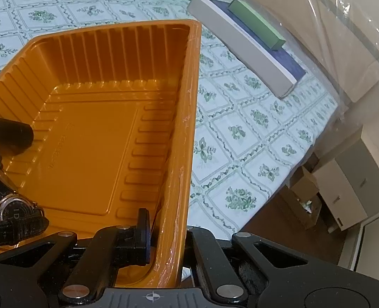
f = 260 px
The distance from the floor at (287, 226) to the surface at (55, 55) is 124.3 cm.
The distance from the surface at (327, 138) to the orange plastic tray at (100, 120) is 156.8 cm.
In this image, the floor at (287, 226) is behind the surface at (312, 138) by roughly 63.5 cm.
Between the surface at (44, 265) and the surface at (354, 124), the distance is 168.8 cm.
